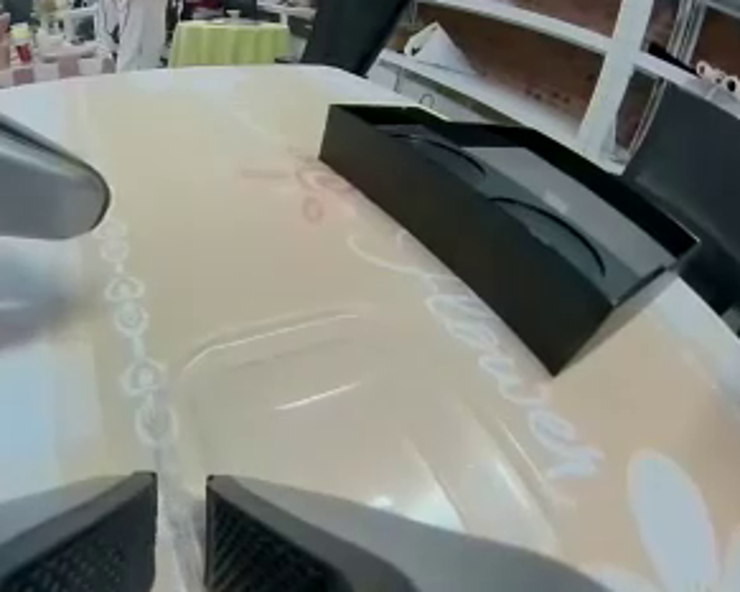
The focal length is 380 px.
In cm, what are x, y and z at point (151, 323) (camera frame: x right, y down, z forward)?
(-8.7, 1.2, 13.9)

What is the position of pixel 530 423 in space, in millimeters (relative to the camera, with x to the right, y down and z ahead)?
(69, 51, 169)

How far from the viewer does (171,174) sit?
0.231 meters

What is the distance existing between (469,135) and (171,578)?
0.417 meters

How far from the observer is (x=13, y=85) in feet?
2.782

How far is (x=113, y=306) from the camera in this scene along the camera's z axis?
5.42 inches

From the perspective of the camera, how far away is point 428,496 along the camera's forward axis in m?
0.130

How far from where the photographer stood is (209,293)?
0.161 metres

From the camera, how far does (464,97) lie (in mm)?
2300

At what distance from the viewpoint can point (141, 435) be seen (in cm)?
10.6

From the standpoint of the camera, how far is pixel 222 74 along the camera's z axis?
46.5 cm

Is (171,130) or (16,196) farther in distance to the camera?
(171,130)

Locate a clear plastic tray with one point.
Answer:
(334,372)

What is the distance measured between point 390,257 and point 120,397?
15.8cm

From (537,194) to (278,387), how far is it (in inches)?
12.29

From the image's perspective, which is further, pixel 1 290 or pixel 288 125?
pixel 288 125

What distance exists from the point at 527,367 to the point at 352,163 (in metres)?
0.169

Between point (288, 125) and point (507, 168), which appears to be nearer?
point (288, 125)
